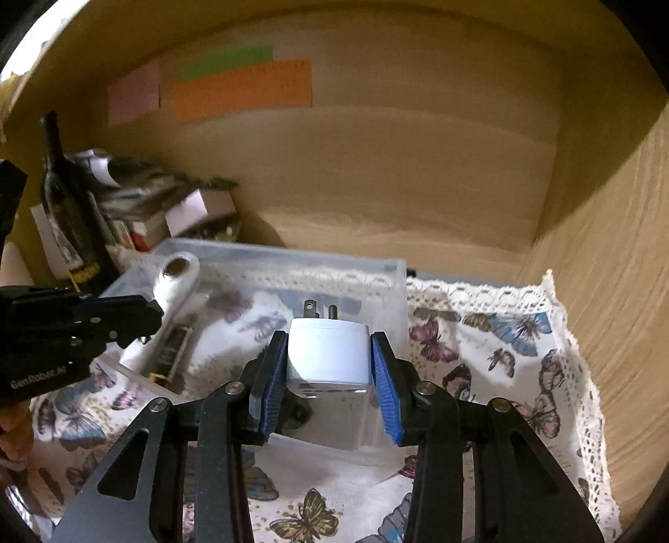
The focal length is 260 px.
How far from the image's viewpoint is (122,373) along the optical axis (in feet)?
0.378

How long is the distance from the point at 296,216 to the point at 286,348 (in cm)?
26.2

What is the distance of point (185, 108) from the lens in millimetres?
263

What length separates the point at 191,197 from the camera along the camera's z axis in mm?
273

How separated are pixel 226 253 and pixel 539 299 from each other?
0.361 metres

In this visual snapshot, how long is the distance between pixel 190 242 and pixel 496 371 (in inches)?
13.06

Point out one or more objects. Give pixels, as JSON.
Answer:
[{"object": "clear plastic bin", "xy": [393, 272]}, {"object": "dark bottle", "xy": [63, 201]}]

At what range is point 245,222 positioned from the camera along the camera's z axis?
14.12 inches

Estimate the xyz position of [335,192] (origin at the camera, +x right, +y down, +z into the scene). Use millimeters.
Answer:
(9, -106, 311)

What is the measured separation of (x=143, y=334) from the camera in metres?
0.127

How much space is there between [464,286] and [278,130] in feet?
0.954

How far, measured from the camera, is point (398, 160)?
27.1cm

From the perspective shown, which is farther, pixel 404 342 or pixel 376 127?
pixel 376 127

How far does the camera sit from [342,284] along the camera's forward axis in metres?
0.292

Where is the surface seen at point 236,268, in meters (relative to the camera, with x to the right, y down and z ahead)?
(-0.105, -0.010, 0.282)

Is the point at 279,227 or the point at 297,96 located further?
the point at 279,227

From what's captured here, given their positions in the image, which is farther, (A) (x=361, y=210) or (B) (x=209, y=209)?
(A) (x=361, y=210)

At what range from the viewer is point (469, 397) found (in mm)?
177
